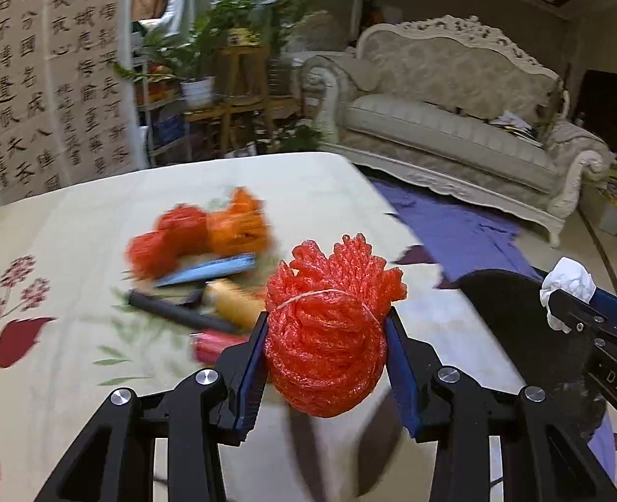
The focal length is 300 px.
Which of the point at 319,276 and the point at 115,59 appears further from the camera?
the point at 115,59

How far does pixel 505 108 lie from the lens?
5.076ft

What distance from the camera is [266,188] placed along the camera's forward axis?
1.175 feet

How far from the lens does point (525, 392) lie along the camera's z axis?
59 mm

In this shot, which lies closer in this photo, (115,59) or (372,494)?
(372,494)

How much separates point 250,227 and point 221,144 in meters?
1.21

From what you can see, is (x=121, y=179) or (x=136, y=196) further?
(x=121, y=179)

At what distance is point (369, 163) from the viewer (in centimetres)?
166.0

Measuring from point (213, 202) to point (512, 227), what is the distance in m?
1.69

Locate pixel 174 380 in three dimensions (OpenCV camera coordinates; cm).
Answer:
(-8.8, 8.3, 16.8)

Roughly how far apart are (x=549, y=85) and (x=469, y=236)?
4.608 ft

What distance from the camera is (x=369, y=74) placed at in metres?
1.75

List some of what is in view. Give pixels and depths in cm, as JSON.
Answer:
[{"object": "orange crumpled bag", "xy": [240, 225], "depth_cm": 23.3}, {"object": "yellow-labelled bottle", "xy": [233, 305], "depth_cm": 19.6}, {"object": "worktop", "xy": [79, 234], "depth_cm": 27.3}, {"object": "blue tube", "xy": [211, 269], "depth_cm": 21.8}]

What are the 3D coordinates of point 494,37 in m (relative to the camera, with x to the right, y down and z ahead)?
(1.339, -1.568, 1.453)

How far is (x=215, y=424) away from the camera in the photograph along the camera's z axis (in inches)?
2.52

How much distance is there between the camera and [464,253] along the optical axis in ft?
4.06

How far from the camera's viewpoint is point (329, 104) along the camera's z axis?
1573 millimetres

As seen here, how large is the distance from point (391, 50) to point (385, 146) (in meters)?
0.91
